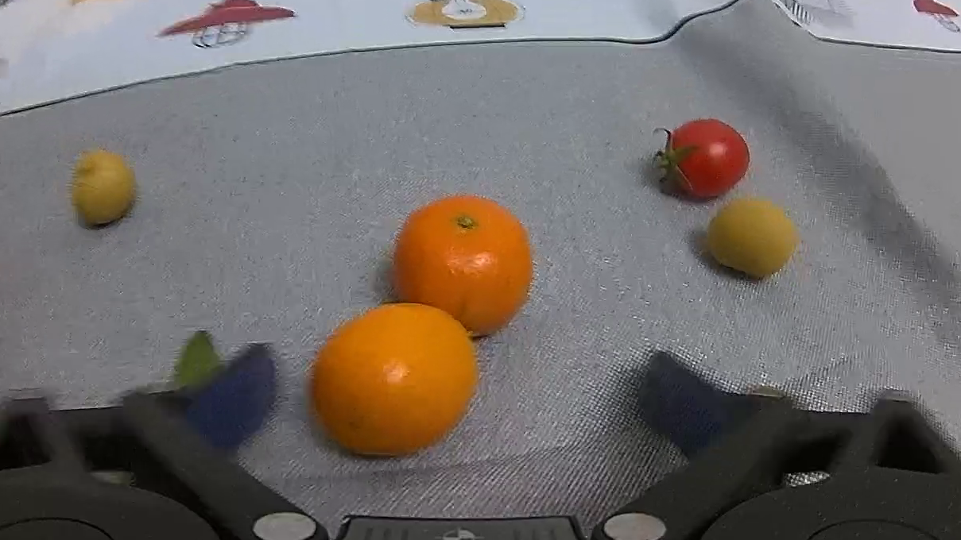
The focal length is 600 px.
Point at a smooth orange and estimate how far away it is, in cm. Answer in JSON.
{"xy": [396, 380], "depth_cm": 12.2}
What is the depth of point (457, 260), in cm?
15.0
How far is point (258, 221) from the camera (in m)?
0.195
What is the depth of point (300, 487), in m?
0.126
